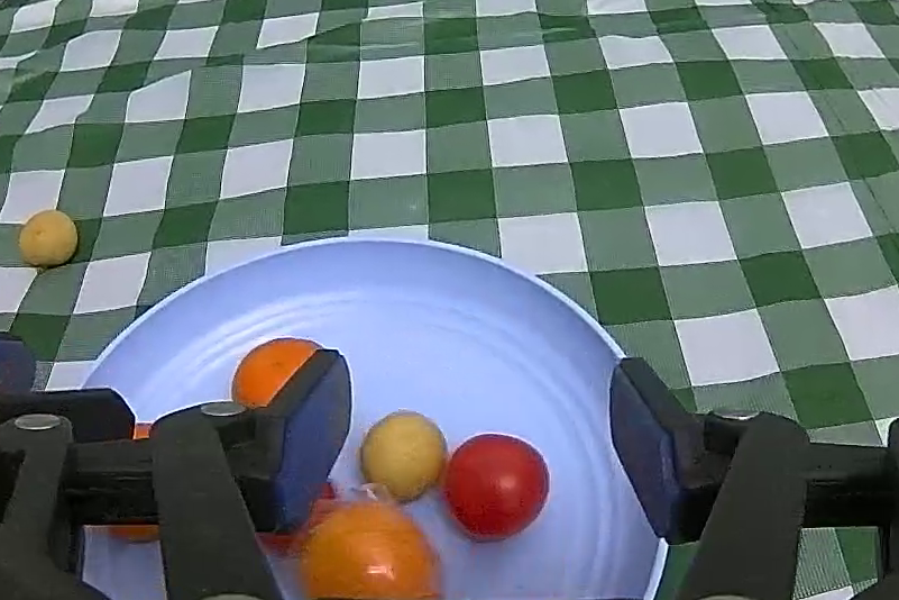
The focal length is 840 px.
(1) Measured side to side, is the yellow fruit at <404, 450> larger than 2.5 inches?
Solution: nope
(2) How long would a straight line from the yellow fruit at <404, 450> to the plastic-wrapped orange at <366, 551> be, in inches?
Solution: The estimated distance from the plastic-wrapped orange at <366, 551> to the yellow fruit at <404, 450> is 1.8 inches.
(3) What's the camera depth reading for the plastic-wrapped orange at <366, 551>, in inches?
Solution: In this image, the depth of the plastic-wrapped orange at <366, 551> is roughly 8.1 inches.
